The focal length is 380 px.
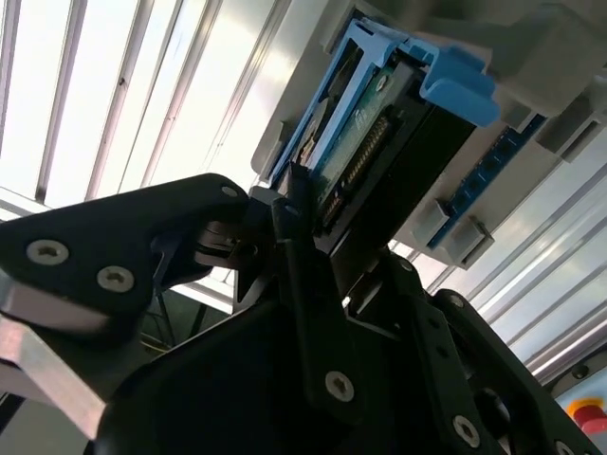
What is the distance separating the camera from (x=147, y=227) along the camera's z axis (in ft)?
0.272

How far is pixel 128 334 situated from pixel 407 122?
0.276 ft

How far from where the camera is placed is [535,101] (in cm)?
13.5

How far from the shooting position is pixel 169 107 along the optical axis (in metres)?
0.287

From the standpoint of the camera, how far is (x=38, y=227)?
7.0cm

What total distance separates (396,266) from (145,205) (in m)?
0.076

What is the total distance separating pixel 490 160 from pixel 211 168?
0.218 m

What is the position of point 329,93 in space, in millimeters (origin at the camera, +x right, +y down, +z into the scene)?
(13, -63, 179)

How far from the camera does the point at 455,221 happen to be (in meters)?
0.289

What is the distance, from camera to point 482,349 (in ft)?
0.337

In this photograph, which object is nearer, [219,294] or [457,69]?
[457,69]

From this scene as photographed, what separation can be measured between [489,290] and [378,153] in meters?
0.317

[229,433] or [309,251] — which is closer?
[229,433]

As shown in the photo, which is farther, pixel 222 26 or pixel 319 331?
pixel 222 26

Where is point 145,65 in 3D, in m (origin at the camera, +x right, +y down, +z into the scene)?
(-0.114, -0.116, 0.271)

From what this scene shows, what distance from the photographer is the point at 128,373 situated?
2.49 inches

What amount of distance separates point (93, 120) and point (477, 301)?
0.384 m

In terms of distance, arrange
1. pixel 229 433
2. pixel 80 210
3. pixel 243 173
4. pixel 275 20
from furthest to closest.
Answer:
pixel 243 173 → pixel 275 20 → pixel 80 210 → pixel 229 433

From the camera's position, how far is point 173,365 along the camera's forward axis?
6.2 cm

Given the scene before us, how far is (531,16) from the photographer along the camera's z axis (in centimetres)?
13.0

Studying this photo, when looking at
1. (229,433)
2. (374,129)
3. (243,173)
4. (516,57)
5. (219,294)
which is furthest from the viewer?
(219,294)

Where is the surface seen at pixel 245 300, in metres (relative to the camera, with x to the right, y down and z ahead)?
(-0.016, 0.021, 0.107)

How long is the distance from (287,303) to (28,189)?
345 mm
